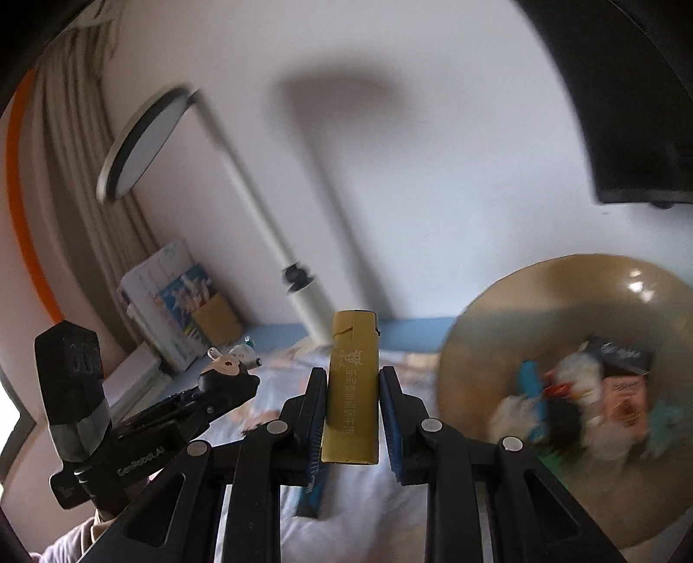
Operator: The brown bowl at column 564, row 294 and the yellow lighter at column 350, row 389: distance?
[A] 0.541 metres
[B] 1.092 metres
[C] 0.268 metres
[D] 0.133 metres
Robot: C
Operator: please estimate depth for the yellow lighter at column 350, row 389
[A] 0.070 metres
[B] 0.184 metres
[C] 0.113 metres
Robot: C
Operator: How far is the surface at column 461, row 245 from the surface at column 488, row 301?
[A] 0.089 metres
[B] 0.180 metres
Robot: A
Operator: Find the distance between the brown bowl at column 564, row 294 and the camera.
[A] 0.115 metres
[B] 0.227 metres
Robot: B
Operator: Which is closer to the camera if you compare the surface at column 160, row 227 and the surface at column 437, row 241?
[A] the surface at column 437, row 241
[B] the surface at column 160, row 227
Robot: A
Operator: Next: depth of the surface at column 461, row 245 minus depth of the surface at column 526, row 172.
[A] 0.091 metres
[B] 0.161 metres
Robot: A
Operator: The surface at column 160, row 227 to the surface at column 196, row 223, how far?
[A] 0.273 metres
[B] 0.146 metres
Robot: A
